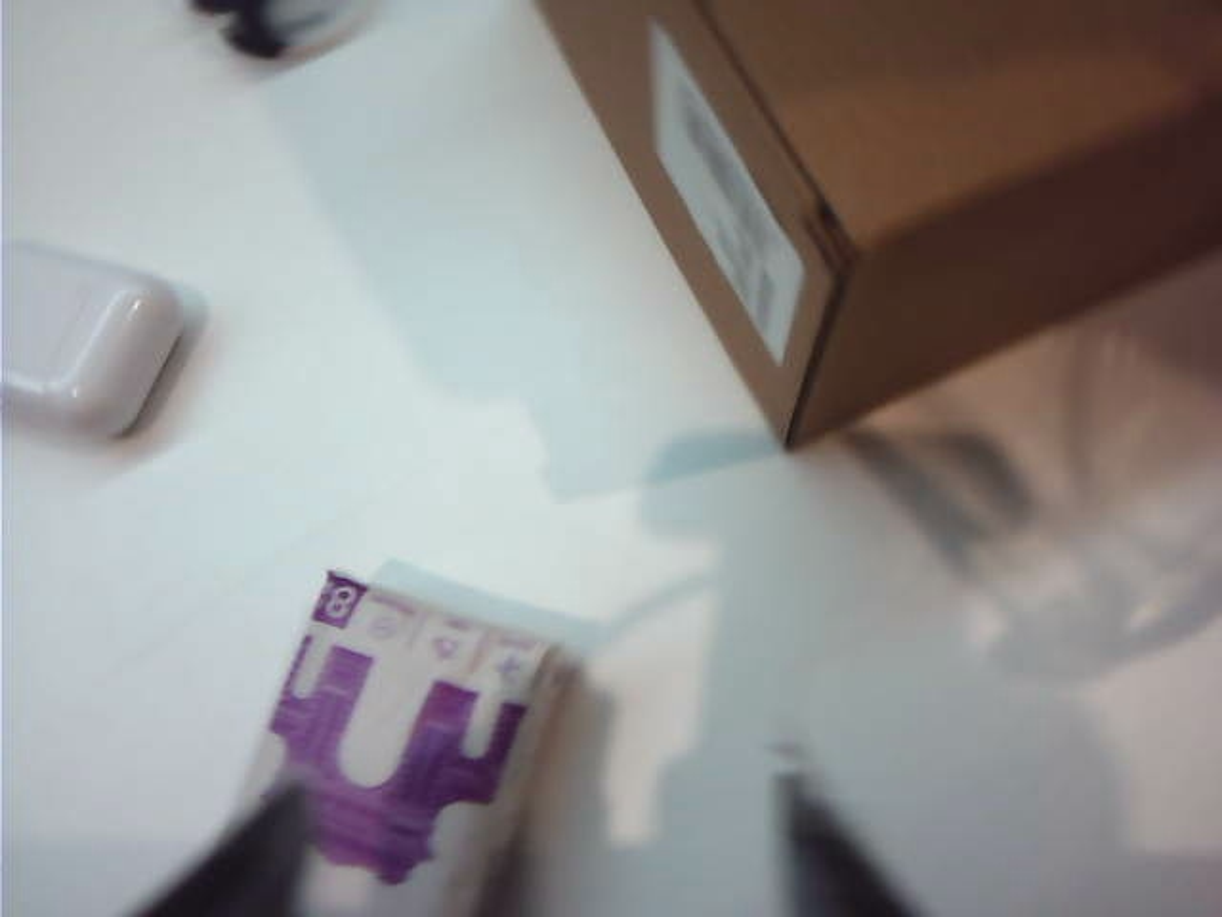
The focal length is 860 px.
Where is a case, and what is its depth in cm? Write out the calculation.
Pixel: (81, 341)
Opposite edges: (61, 426), (104, 262)
Size in the image = sqrt((104 - 61)^2 + (426 - 262)^2) = 170 px
Real size: about 4.4 cm
Distance from the camera = focal length * real size / size in the image = 860 * 4.4 / 170 = 22.3 cm
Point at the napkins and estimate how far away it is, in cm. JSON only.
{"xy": [413, 746], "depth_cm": 16.1}
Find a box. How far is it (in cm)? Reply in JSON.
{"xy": [917, 170], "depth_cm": 12.9}
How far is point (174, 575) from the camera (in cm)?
21.3
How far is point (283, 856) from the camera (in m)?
0.09
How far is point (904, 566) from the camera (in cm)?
19.7
